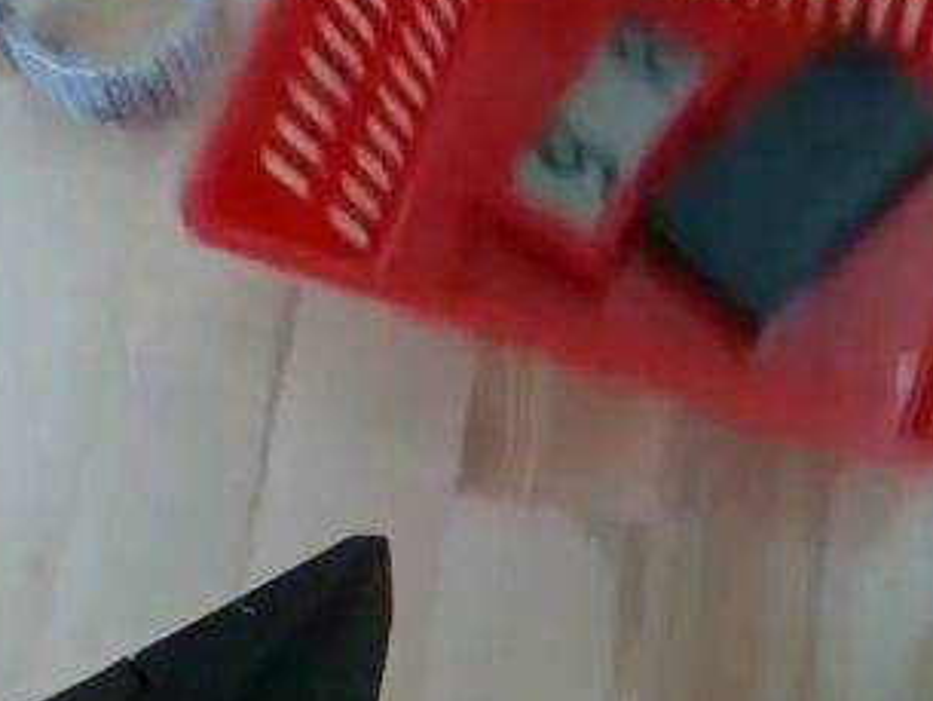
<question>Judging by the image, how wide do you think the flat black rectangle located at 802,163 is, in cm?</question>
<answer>A grasp on the flat black rectangle located at 802,163 requires a jaw opening of about 3.6 centimeters.</answer>
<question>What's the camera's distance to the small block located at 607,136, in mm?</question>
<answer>Looking through the camera, the small block located at 607,136 is about 213 millimeters away.</answer>
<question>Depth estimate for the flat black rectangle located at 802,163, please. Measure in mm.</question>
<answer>The flat black rectangle located at 802,163 has a depth from the camera of 204 millimeters.</answer>
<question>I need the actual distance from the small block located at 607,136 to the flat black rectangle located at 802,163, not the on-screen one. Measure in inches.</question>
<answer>A straight line from the small block located at 607,136 to the flat black rectangle located at 802,163 would be 1.6 inches long.</answer>
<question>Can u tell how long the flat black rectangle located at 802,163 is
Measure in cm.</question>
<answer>The overall length of the flat black rectangle located at 802,163 works out to 6.2 centimeters.</answer>
